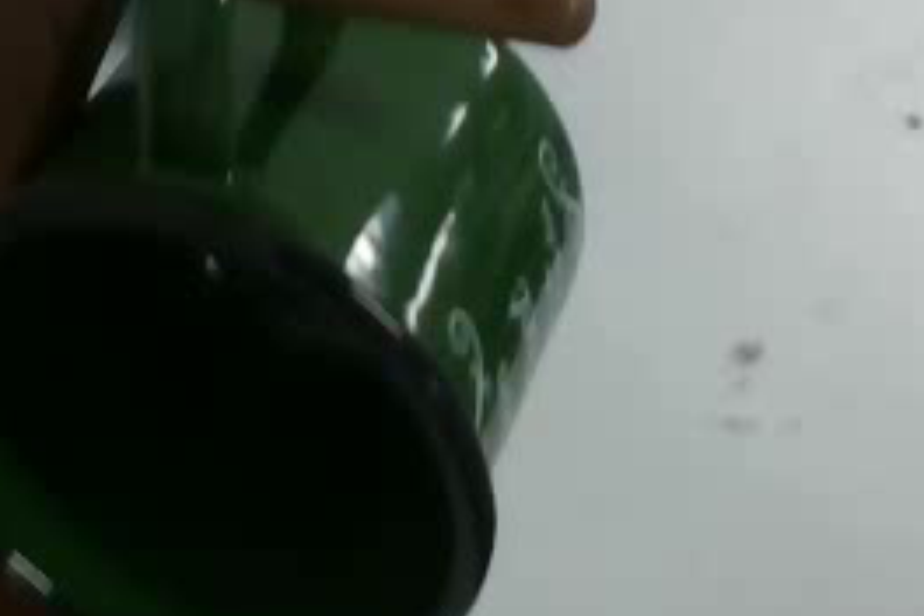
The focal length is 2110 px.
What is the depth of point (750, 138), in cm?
51.1
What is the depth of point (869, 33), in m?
0.548
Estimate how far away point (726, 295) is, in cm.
48.3
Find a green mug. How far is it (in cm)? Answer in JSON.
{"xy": [211, 369], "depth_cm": 34.2}
